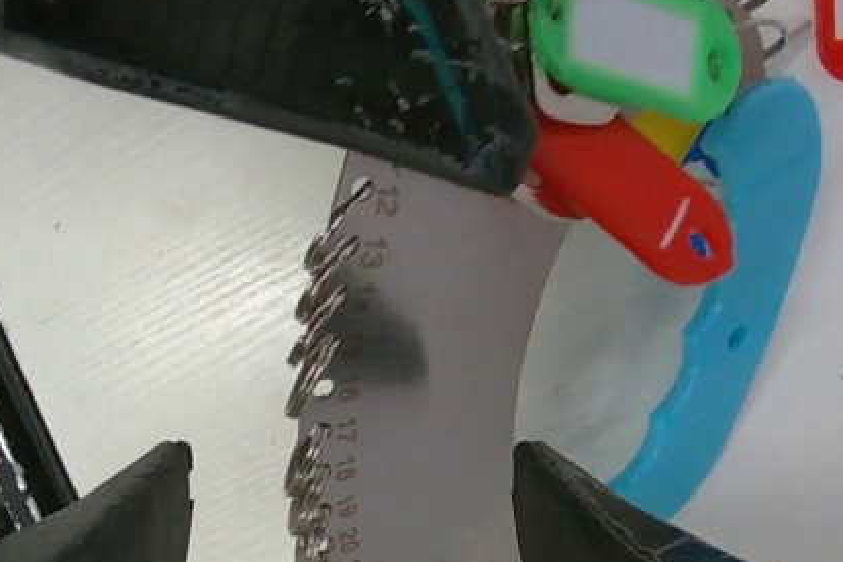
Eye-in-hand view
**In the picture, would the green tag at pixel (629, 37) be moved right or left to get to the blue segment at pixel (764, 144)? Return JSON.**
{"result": "right"}

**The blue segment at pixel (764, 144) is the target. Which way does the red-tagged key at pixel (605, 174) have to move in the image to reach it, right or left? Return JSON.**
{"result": "right"}

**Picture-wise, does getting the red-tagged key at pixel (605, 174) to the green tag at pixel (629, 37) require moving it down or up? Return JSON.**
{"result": "up"}

